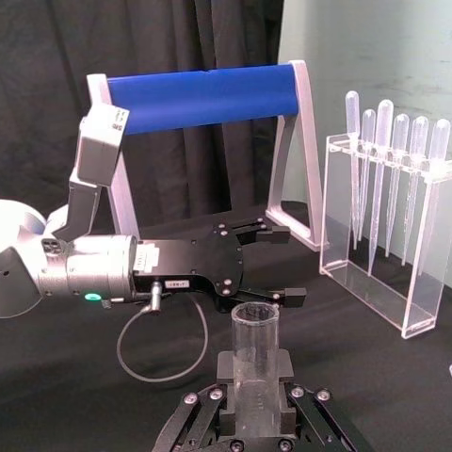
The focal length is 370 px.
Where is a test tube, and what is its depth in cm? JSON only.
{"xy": [256, 400], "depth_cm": 14.2}
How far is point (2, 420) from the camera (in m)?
0.335
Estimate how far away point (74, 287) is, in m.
0.313
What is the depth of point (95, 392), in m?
0.357
